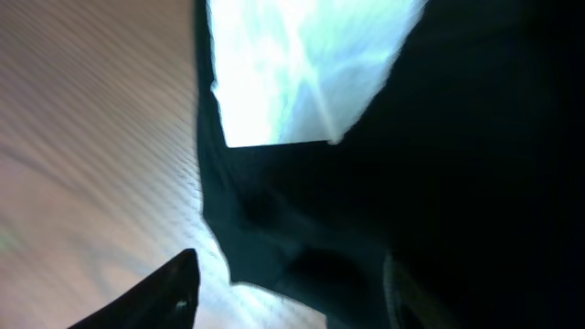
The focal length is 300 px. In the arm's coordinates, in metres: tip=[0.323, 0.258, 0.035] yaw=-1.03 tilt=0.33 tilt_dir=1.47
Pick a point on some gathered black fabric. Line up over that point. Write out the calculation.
Gathered black fabric: at (445, 185)
Where the gripper would land: (314, 220)
Offset right in the picture ≈ 0.052 m
Offset up in the picture ≈ 0.021 m
Picture right, in the arm's axes = (cos(yaw), sin(yaw)) = (cos(-1.03), sin(-1.03)) = (0.515, -0.857)
Picture up, in the arm's axes = (-sin(yaw), cos(yaw)) = (0.857, 0.515)
Move = offset right × picture right + offset up × picture up = 0.052 × (0.515, -0.857) + 0.021 × (0.857, 0.515) = (0.045, -0.034) m
Target = tip + move = (0.323, 0.258) + (0.045, -0.034) = (0.368, 0.224) m
Length of the move = √(0.045² + (-0.034)²) = 0.056 m
Already lined up (within 0.02 m)? 0.056 ≥ 0.02, so no
